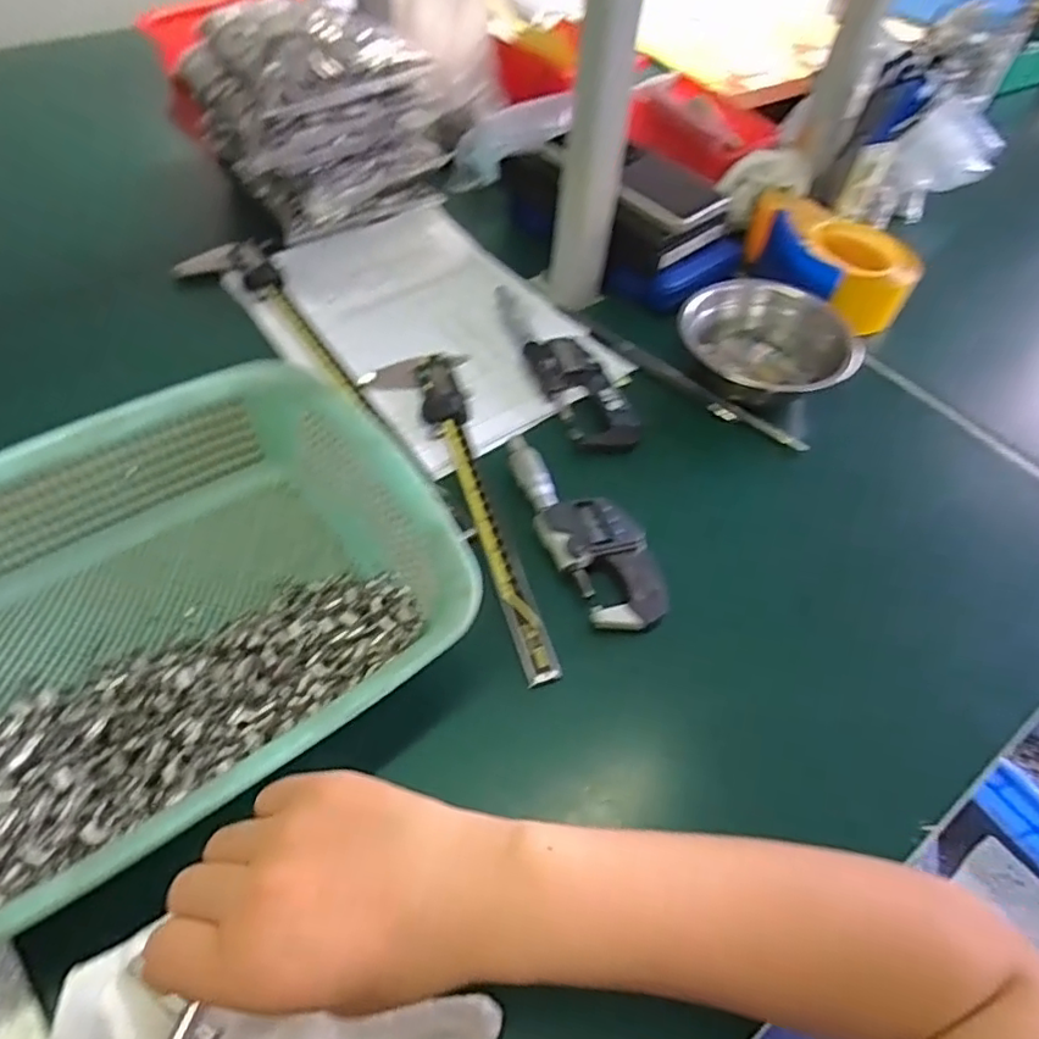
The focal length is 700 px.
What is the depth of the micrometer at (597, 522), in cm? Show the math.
Edge pixels: (520, 436), (644, 631)
Real size parallel to the image plane ≈ 15.1 cm
Apparent size = sqrt((644 - 520)^2 + (631 - 436)^2) = 231 px
Distance = focal length * real size / apparent size = 700 * 15.1 / 231 = 45.8 cm
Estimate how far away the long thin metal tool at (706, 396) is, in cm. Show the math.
Edge pixels: (574, 318), (805, 451)
Real size parallel to the image plane ≈ 21.1 cm
Apparent size = sqrt((805 - 574)^2 + (451 - 318)^2) = 267 px
Distance = focal length * real size / apparent size = 700 * 21.1 / 267 = 55.3 cm
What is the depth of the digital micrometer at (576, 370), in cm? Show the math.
Edge pixels: (504, 286), (607, 452)
Real size parallel to the image plane ≈ 15.4 cm
Apparent size = sqrt((607 - 504)^2 + (452 - 286)^2) = 195 px
Distance = focal length * real size / apparent size = 700 * 15.4 / 195 = 55.3 cm
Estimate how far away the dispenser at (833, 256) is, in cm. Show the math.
Edge pixels: (752, 212), (906, 303)
Real size parallel to the image plane ≈ 16.1 cm
Apparent size = sqrt((906 - 752)^2 + (303 - 212)^2) = 179 px
Distance = focal length * real size / apparent size = 700 * 16.1 / 179 = 63.0 cm
